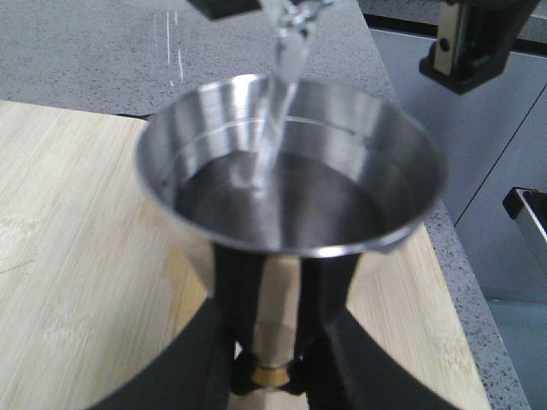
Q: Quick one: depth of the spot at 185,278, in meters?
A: 0.205 m
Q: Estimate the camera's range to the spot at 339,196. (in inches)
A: 4.4 in
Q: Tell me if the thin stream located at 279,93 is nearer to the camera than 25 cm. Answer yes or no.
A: yes
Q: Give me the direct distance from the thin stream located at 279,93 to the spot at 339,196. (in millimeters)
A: 32 mm
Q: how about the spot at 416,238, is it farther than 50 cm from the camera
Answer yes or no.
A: no
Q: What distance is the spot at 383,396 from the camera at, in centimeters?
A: 6.4 cm
